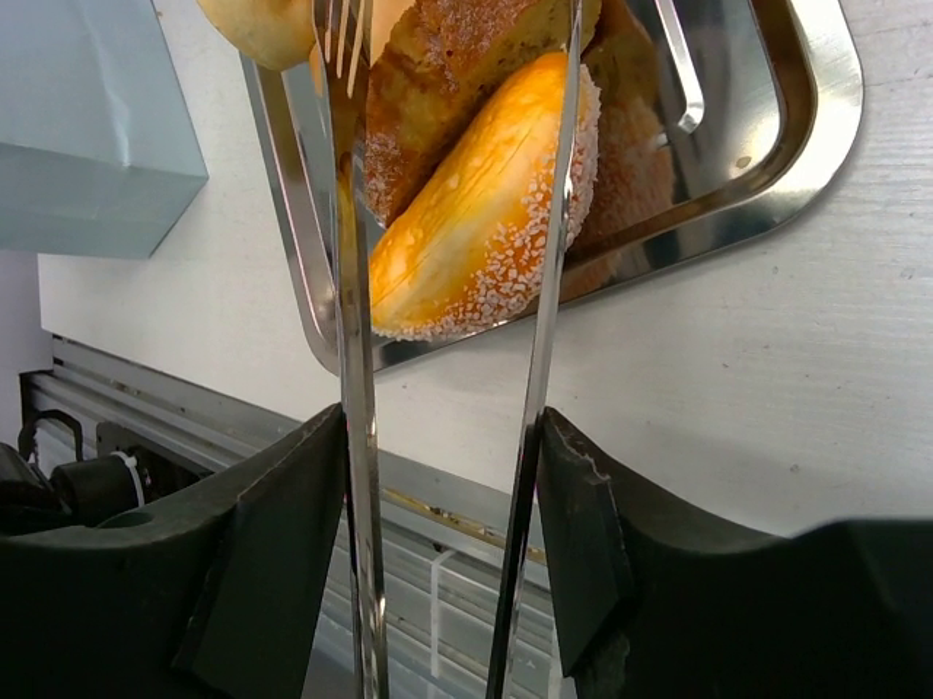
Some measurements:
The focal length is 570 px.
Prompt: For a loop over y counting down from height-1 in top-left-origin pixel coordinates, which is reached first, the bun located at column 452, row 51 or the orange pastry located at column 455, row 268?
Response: The orange pastry.

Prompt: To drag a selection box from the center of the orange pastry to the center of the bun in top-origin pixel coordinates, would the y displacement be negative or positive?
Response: Negative.

